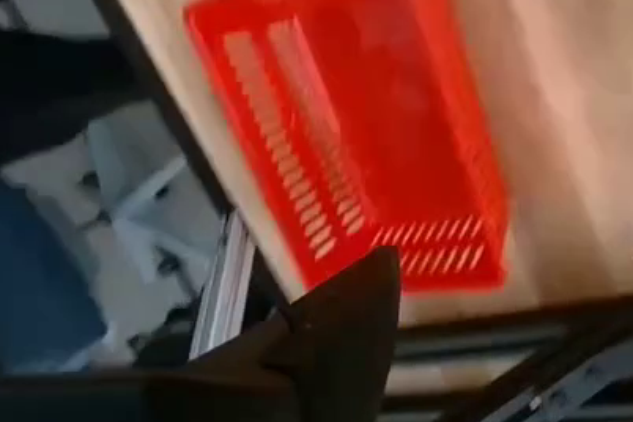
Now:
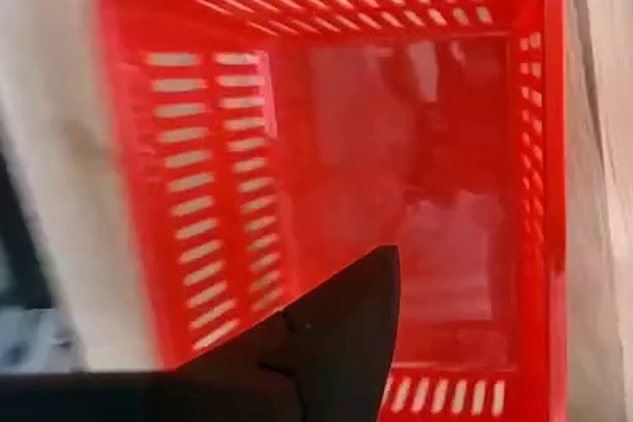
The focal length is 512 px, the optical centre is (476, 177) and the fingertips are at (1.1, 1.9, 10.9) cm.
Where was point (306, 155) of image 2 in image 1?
[329, 79]
